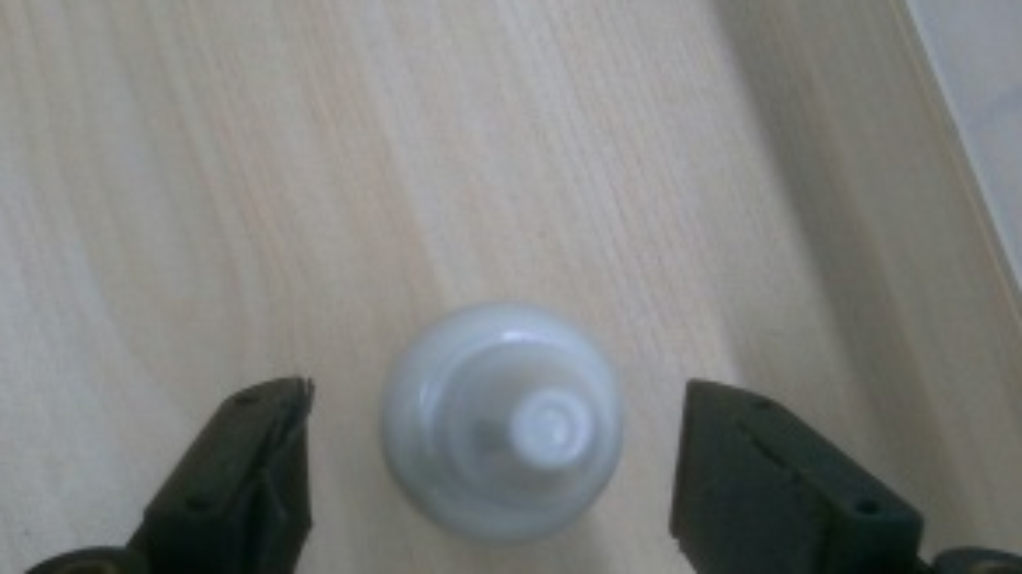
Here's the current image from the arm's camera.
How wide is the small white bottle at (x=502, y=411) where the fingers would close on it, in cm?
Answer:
4 centimeters
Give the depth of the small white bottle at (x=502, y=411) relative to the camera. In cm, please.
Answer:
14 centimeters
